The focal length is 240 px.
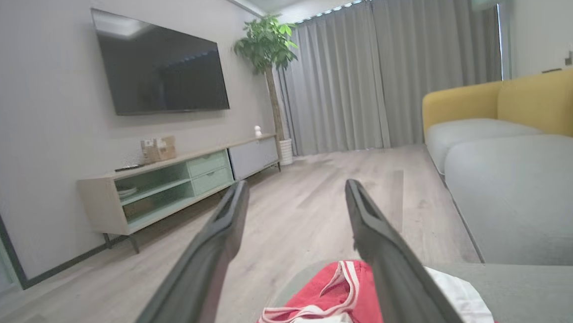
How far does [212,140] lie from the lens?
2625 millimetres

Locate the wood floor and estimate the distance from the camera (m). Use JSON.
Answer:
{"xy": [315, 197], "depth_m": 1.938}

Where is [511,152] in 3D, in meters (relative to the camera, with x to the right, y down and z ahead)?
(0.909, -0.036, 0.916)

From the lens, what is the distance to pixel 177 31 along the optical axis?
2.336 metres

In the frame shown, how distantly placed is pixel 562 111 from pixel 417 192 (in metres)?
0.890

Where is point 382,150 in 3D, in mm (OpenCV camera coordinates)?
(1342, -148, 3318)

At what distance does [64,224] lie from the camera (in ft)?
4.887

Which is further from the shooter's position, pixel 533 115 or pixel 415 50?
pixel 415 50

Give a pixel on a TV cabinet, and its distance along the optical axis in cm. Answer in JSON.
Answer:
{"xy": [176, 182], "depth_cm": 186.1}

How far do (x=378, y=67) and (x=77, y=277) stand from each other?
3776 mm

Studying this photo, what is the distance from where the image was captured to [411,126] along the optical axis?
336.7cm

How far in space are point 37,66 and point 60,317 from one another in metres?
1.409

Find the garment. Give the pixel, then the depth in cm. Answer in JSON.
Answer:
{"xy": [345, 301], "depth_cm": 28.6}

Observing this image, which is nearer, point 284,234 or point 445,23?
point 284,234

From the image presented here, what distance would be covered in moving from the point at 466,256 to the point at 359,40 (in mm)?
3293

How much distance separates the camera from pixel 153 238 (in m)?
1.694

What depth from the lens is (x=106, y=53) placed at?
5.544ft

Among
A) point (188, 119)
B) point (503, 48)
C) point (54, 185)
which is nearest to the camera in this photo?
point (54, 185)

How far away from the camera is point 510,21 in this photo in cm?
245.4

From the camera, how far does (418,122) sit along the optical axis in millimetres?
3309
